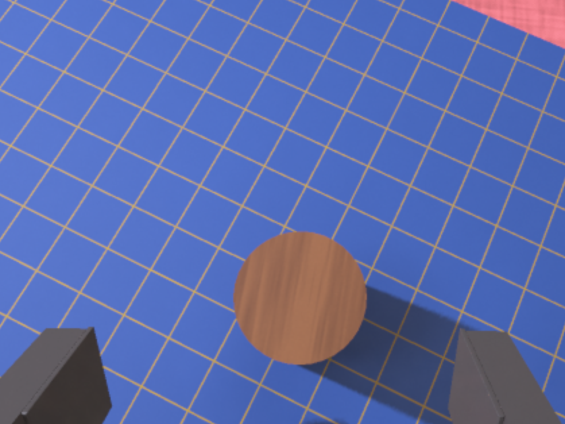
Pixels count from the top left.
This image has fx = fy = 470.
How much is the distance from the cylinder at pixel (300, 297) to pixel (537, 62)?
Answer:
I'd say 13.8 cm.
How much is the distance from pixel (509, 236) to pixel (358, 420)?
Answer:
I'd say 8.1 cm.
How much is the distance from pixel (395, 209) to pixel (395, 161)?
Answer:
I'd say 1.8 cm.
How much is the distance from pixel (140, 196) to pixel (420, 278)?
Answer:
I'd say 10.0 cm.
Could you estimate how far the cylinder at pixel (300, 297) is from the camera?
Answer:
That's 11.4 cm.
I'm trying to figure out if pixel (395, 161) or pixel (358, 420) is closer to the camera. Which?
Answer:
It looks like pixel (358, 420) is nearer.
